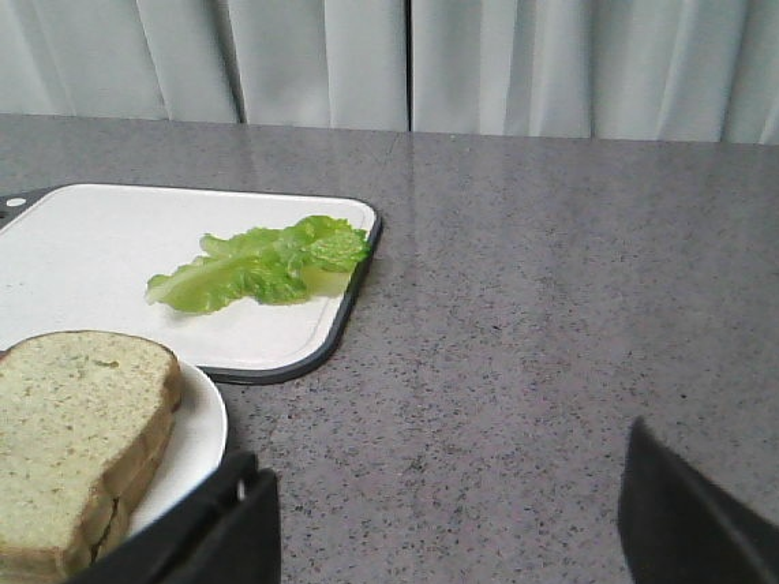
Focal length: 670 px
Q: Approach-axis distance from fingertips to the bread, please. In millimeters, please.
A: 209
Q: sideways offset the bread vs gripper
In millimeters, please.
A: left: 180
Q: left or right of the gripper, the lettuce?
A: left
Q: how far forward must the claw go to be level with the lettuce
In millimeters, please.
A: 361
